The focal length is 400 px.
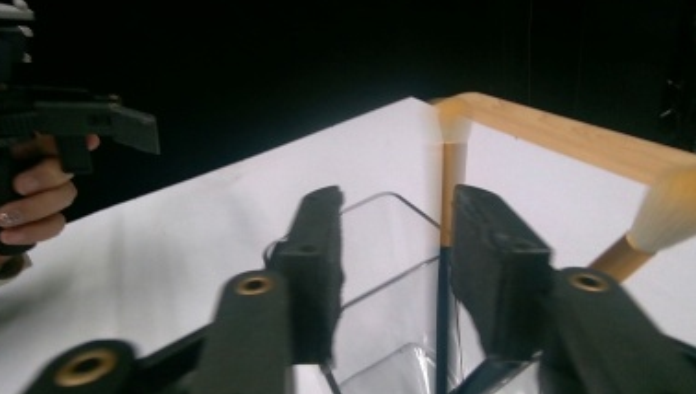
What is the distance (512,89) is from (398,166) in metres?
1.23

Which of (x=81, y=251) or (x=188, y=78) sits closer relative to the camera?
(x=81, y=251)

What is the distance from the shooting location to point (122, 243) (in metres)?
0.39

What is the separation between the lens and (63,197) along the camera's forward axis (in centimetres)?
30.0

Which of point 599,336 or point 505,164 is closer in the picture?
point 599,336

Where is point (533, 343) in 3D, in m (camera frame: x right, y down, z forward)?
(0.036, 0.029, 0.077)

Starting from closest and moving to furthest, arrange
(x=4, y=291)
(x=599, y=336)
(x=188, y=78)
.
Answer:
(x=599, y=336)
(x=4, y=291)
(x=188, y=78)

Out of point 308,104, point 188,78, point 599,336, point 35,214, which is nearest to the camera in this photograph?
point 599,336

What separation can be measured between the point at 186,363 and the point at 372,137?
1.431 feet

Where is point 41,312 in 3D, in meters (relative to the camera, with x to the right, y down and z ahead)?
(-0.241, 0.090, 0.323)

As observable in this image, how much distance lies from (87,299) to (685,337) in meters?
0.40

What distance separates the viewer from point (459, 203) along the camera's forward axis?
0.328ft

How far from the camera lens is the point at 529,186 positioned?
332 millimetres

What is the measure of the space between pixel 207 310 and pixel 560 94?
157.6 cm

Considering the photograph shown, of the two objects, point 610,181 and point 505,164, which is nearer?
point 610,181

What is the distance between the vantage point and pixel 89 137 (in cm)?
29.1

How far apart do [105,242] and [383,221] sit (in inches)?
13.23

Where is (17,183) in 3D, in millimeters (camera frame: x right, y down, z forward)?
(-222, -9, 277)

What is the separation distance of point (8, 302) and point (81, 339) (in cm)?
11.3

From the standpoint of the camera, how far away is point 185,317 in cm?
28.5

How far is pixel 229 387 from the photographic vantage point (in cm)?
5.0

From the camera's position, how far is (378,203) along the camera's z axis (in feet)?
0.57

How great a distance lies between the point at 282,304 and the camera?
6.8cm
